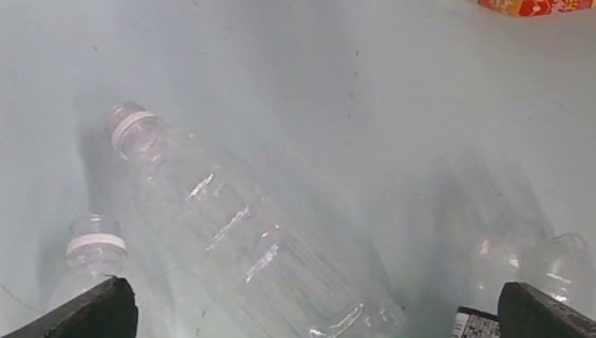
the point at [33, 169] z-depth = 41.2 cm
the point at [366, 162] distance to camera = 38.4 cm
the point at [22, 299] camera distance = 37.4 cm
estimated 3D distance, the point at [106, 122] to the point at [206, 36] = 8.9 cm
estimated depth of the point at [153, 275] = 36.5 cm
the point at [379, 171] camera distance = 38.1 cm
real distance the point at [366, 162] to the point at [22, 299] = 22.0 cm
